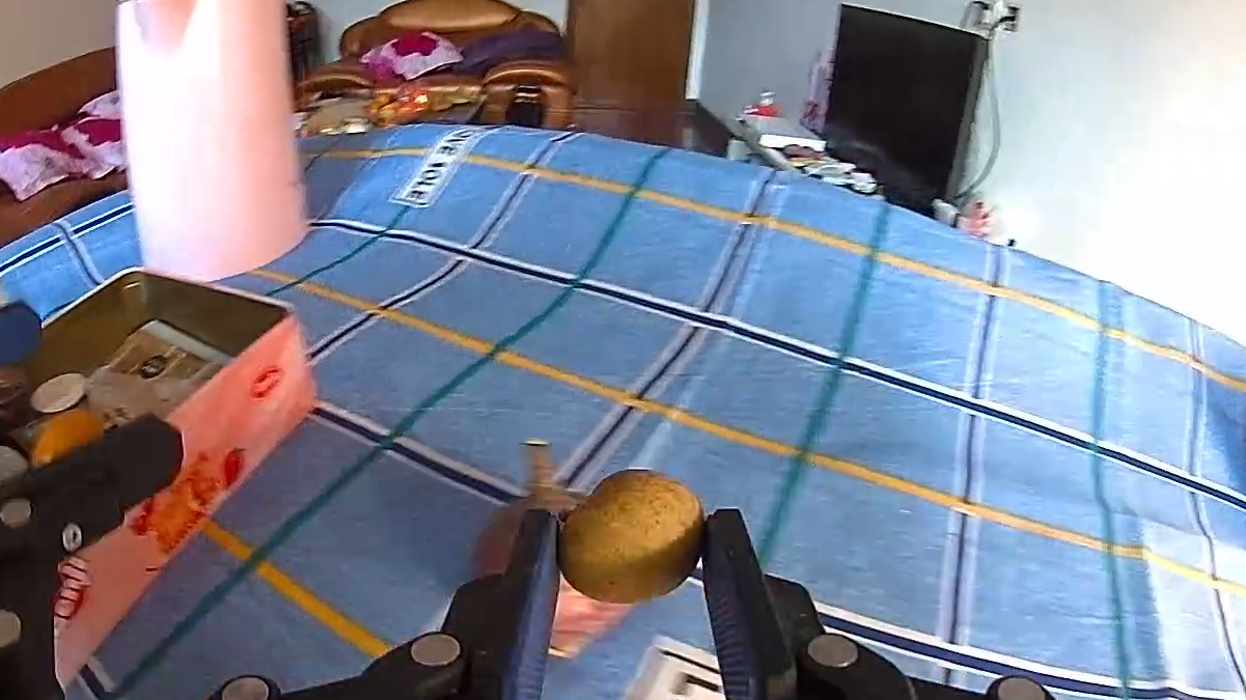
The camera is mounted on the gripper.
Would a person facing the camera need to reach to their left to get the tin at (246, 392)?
no
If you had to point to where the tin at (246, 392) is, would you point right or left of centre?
left
